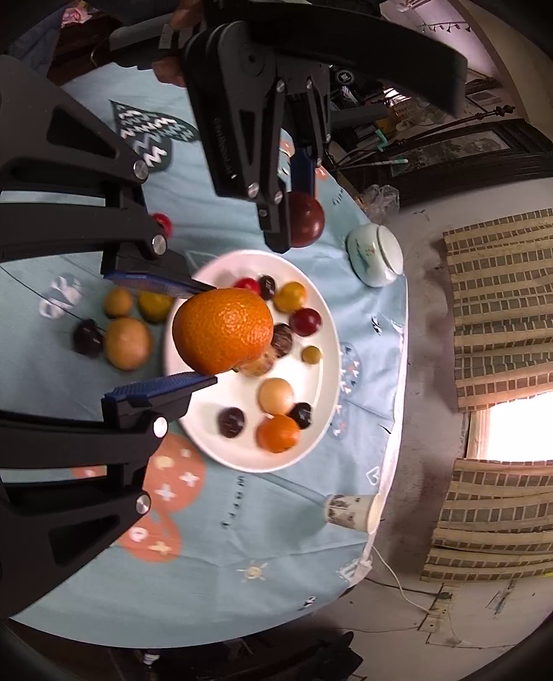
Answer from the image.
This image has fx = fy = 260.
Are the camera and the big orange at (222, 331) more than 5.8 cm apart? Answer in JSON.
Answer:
{"value": true}
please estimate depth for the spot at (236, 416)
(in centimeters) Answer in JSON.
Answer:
{"value_cm": 25.4}
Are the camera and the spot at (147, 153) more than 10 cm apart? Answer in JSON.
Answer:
{"value": true}
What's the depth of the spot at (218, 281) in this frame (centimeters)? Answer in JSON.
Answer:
{"value_cm": 28.1}
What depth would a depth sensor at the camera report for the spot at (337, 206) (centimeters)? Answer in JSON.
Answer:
{"value_cm": 50.4}
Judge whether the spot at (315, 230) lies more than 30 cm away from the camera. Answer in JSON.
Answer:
{"value": false}
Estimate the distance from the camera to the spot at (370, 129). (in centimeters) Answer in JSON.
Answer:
{"value_cm": 221.7}
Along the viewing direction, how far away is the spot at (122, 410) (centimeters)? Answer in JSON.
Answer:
{"value_cm": 6.2}
